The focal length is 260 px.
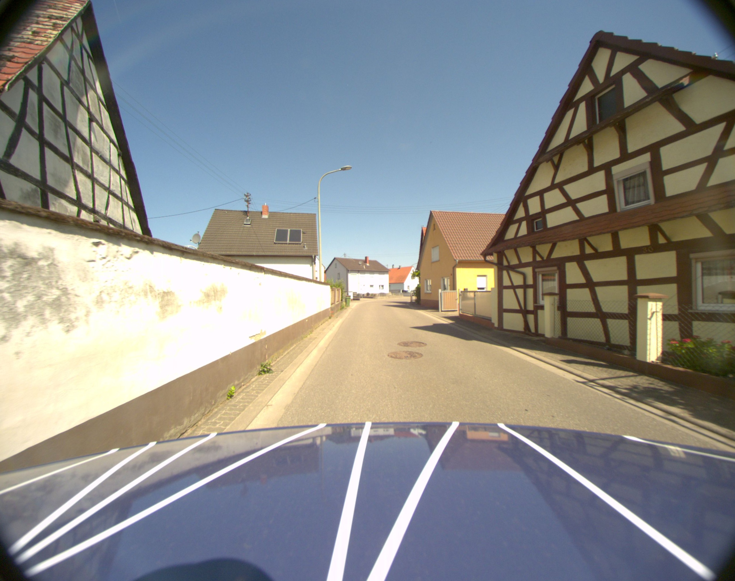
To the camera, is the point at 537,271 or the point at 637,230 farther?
the point at 537,271

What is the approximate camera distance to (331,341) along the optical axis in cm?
862

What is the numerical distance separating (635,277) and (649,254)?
526 millimetres

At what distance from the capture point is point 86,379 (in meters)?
1.75

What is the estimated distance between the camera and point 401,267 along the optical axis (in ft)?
257

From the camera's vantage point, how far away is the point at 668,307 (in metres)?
5.20

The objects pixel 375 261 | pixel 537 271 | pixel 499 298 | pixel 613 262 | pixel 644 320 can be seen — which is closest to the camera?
pixel 644 320

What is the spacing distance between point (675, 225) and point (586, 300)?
7.72 feet

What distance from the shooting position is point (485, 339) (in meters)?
9.00

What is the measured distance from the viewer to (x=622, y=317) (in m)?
5.92

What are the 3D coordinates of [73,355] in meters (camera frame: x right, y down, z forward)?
(-1.92, 0.41, 1.68)

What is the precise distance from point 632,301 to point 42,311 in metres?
8.91

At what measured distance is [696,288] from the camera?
16.0ft

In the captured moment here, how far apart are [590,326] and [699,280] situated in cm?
210

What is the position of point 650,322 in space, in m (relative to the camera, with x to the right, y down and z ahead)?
(4.75, 0.50, 4.35)

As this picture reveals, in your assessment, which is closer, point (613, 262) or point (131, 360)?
point (131, 360)

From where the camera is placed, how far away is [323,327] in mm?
11368

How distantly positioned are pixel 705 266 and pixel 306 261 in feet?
68.2

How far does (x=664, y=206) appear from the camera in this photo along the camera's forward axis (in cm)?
516

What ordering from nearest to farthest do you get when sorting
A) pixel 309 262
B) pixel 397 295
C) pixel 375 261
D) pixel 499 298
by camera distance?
pixel 499 298, pixel 309 262, pixel 397 295, pixel 375 261

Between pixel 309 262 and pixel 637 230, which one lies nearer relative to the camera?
pixel 637 230

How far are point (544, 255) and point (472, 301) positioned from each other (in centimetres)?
472

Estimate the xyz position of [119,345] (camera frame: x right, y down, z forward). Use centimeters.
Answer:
(-193, 40, 200)
